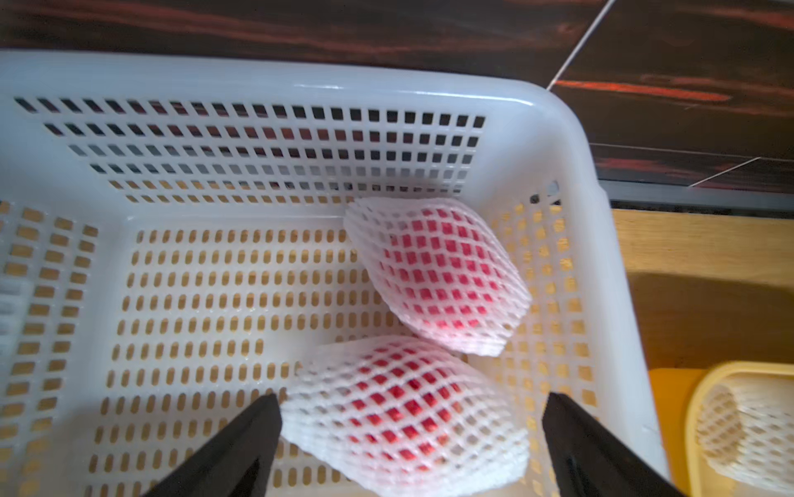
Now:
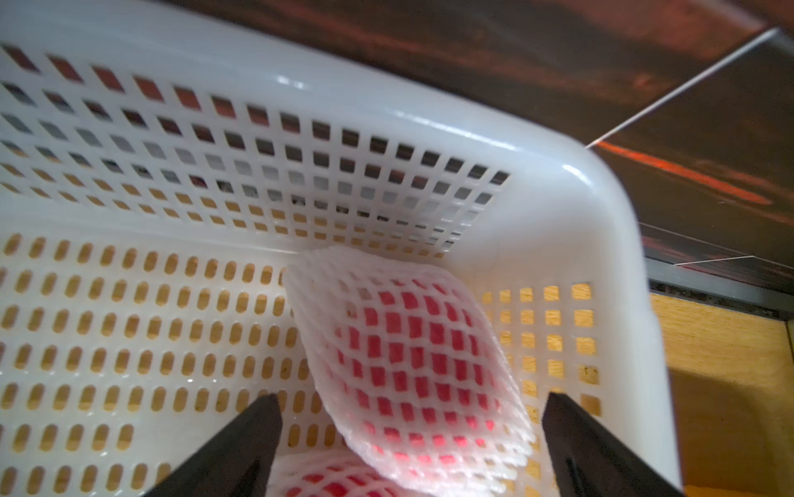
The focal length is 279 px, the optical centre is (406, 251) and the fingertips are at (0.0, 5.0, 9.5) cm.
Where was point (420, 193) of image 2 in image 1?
[427, 147]
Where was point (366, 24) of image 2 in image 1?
[373, 42]
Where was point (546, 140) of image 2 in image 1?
[504, 86]
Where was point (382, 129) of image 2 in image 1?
[392, 103]
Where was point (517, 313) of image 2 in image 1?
[514, 224]
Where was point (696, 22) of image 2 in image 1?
out of view
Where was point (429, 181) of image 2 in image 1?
[431, 136]
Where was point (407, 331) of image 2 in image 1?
[430, 244]
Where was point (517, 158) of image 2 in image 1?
[486, 103]
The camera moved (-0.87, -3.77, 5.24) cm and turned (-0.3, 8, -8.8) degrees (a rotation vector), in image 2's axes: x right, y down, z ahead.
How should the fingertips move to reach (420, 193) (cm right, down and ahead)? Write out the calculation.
Same point in image 1: (427, 147)
Lens distortion: small, but non-square pixels can throw off triangulation
Depth ≈ 12.4 cm
Right of the camera ≈ 0.6 cm
Down from the camera ≈ -2.4 cm
From the fingertips = (right, down, depth) - fingertips = (0.6, -2.4, 12.4) - (0.0, 5.0, 9.5) = (0.6, -7.4, 2.9) cm
Between the fingers? no
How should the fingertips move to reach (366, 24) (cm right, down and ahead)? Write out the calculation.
Same point in image 1: (373, 42)
Lens distortion: small
With the camera's turn undone = (373, 42) rotated by (0.3, -8, 8.8) degrees = (366, 30)
Shift in y = 30 - 24 = 6 px, too small to triangulate
Depth ≈ 8.6 cm
Right of the camera ≈ -1.3 cm
Down from the camera ≈ -6.6 cm
From the fingertips = (right, down, depth) - fingertips = (-1.3, -6.6, 8.6) - (0.0, 5.0, 9.5) = (-1.3, -11.6, -0.9) cm
Between the fingers? no
